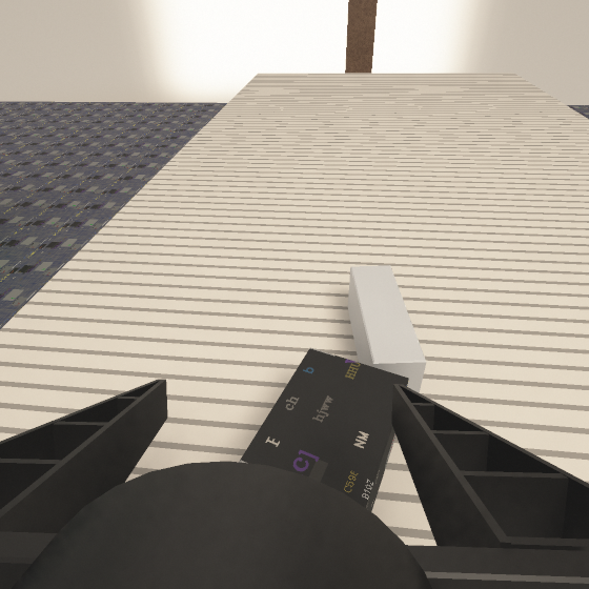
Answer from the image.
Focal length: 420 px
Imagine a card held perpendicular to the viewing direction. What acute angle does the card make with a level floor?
53 degrees.
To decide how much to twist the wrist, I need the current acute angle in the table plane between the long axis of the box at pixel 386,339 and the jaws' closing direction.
87 degrees.
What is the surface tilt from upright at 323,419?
90 degrees.
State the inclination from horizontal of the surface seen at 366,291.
0 degrees.
